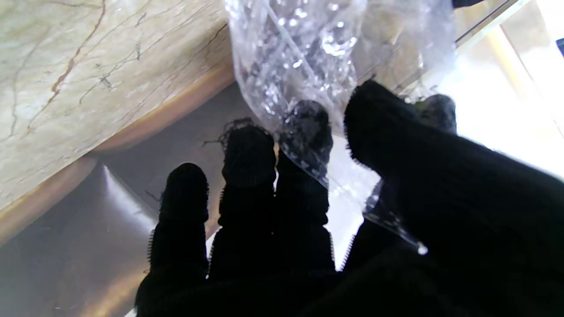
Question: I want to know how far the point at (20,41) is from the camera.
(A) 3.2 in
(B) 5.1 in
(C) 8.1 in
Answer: B

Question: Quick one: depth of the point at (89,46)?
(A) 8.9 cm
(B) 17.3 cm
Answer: B

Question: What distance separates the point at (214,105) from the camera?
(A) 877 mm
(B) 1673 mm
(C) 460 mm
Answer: C

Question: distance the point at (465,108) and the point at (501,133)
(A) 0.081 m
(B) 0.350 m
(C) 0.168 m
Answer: C

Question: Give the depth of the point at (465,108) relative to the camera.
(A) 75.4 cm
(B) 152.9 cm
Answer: A

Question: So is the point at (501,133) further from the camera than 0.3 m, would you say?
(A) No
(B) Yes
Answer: B

